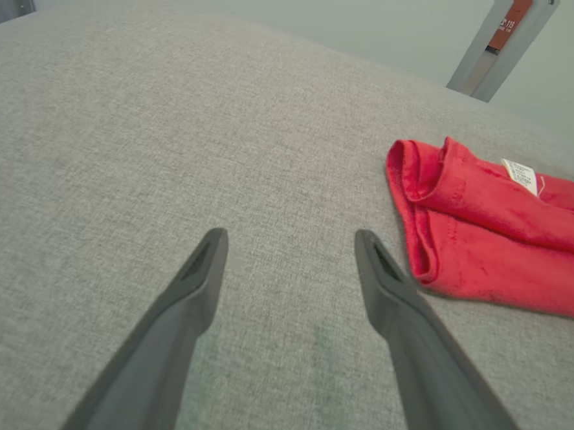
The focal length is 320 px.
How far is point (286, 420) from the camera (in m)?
0.119
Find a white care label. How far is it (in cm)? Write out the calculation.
Position in the image: (522, 173)
Opposite edges: (502, 160), (537, 184)
Apparent size = √((537 − 502)² + (184 − 160)²) = 42 px
True size ≈ 3.0 cm
Distance from the camera = focal length × true size ÷ apparent size = 320 × 3.0 ÷ 42 = 22.9 cm
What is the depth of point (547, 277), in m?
0.166
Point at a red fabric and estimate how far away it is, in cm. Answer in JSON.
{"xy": [513, 247], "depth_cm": 17.8}
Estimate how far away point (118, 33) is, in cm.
27.8
